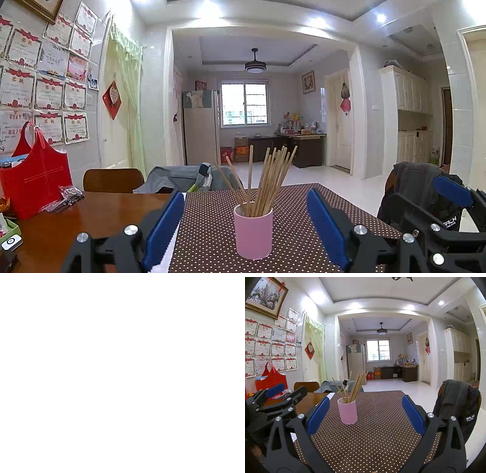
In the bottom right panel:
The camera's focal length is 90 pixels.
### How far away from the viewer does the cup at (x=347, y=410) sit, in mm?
339 millimetres

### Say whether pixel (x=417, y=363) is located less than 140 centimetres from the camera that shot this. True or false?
false

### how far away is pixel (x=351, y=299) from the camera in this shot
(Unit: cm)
158.5 centimetres

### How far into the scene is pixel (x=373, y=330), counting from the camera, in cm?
338.6 centimetres

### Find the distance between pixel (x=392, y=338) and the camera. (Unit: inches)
143.6 inches

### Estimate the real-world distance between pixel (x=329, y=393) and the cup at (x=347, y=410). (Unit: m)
0.458 metres

